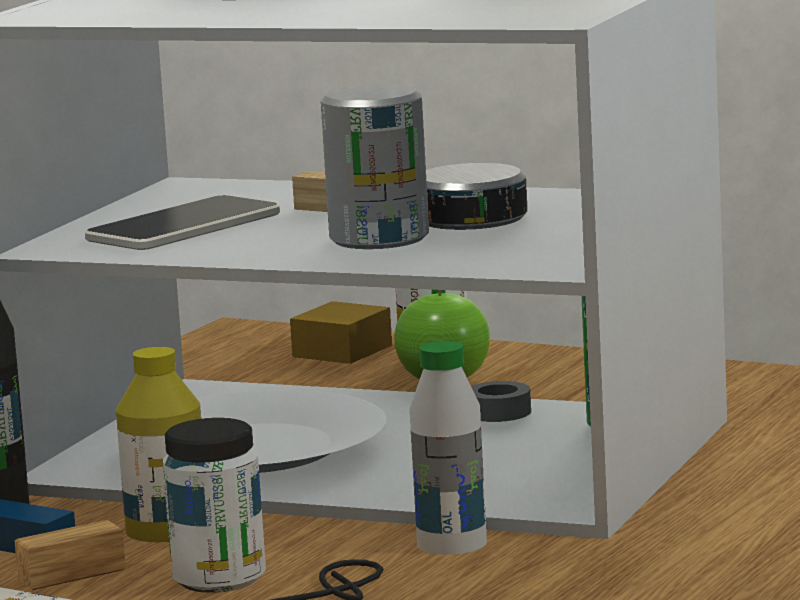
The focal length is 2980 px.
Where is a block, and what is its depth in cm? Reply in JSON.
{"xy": [70, 554], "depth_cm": 204.1}
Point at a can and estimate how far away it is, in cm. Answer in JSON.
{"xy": [375, 166], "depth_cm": 214.9}
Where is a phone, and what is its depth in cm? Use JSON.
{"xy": [181, 222], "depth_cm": 225.6}
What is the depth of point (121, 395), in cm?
241.0
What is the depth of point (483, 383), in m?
2.38
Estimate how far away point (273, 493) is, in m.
2.19
